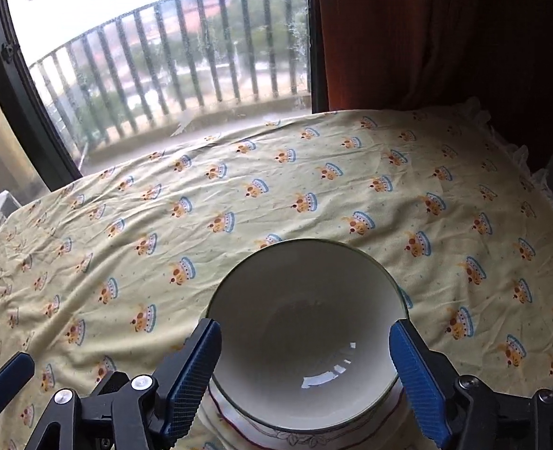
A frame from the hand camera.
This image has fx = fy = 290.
- estimated 3D distance, the green-rimmed bowl seen at (x=303, y=332) to the point at (x=344, y=140) (centimeters): 39.2
- measured depth of the green-rimmed bowl seen at (x=303, y=332) (centimeters): 19.8
- the point at (x=146, y=406) camera range (centimeters): 6.8
- more distant: the point at (x=344, y=140) or the point at (x=377, y=270): point at (x=344, y=140)
- shallower of the point at (x=508, y=105) and the point at (x=389, y=228): point at (x=389, y=228)
- 3D dist the point at (x=508, y=105) to the point at (x=377, y=270) (centimeters): 56.1
- the point at (x=515, y=179) depth (from camera) (centimeters): 40.0
- distance from camera to the point at (x=353, y=64) (centimeters): 50.6
